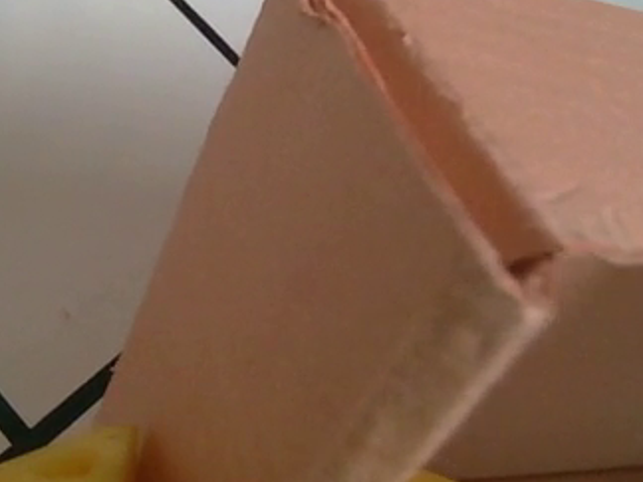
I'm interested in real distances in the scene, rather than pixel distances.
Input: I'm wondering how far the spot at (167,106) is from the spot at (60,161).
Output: My estimate is 32 mm.
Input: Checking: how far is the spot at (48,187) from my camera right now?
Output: It's 151 mm away.
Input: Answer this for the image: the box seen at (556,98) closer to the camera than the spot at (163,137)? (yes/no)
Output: yes
